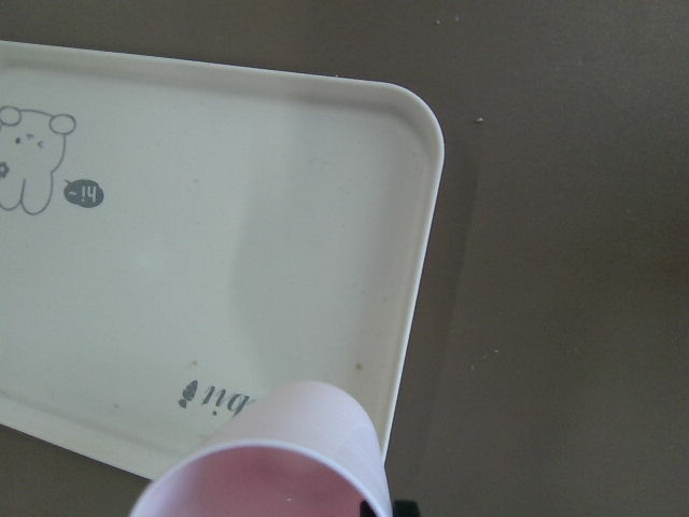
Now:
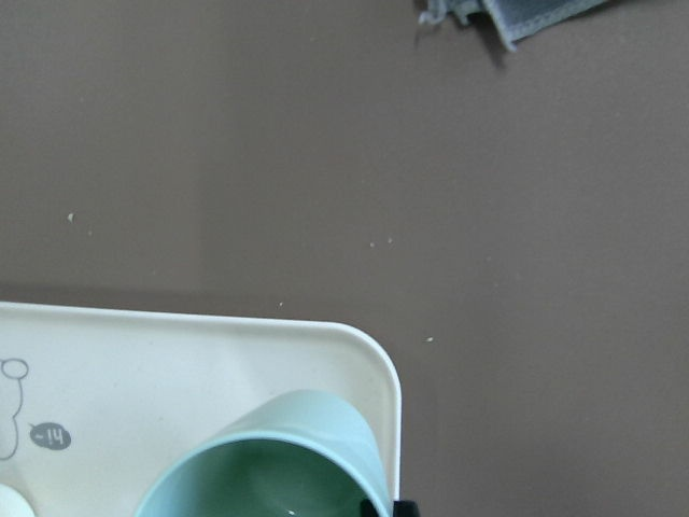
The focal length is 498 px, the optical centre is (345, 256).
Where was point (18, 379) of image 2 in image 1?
[64, 135]
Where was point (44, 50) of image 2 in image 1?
out of view
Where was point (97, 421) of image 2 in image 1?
[133, 181]
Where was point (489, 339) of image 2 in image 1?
[542, 124]
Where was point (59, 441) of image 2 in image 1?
[92, 198]
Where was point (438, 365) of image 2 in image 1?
[485, 147]
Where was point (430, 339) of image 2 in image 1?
[479, 119]
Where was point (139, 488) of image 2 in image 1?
[161, 250]
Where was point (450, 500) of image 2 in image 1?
[474, 284]
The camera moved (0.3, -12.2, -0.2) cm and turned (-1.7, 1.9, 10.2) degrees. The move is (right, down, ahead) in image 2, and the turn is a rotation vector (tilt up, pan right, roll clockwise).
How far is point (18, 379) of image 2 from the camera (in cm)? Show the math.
Same point in image 1: (64, 135)
Lens distortion: small
With the camera's turn undone = (64, 135) rotated by (1.7, -1.9, -10.2) degrees = (21, 171)
Disparity in y = 171 - 379 = -208 px
Pixels from centre = 171 - 256 = -85 px
Depth = (focal length · move down - pixels from centre · move ahead) / disparity = (498 · (-12.2) - (-85) · (-0.2)) / (-208) = (-6075.6 - 17) / (-208) = -6092.6 / (-208) = 29.3 cm
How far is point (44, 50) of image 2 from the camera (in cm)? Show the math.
Same point in image 1: out of view, so can't triangulate
Estimated depth ≈ 27.8 cm
